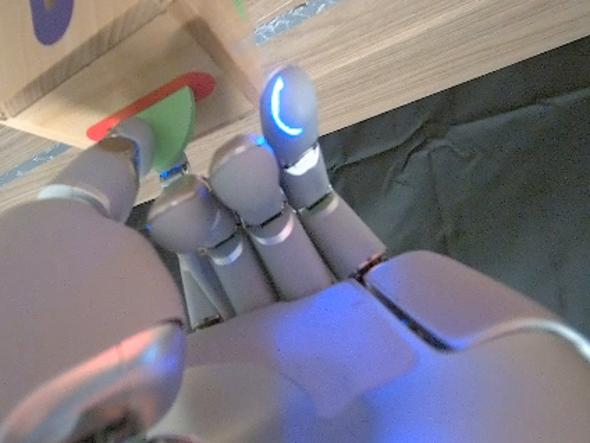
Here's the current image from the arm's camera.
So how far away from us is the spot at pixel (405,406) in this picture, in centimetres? Approximately 6 centimetres.
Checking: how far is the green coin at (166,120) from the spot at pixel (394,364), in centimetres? Approximately 10 centimetres.
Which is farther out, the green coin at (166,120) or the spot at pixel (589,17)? The spot at pixel (589,17).
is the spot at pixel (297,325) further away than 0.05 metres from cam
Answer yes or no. Yes.
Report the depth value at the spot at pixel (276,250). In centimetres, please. Approximately 9 centimetres.
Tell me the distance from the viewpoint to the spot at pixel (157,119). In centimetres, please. Approximately 11 centimetres.
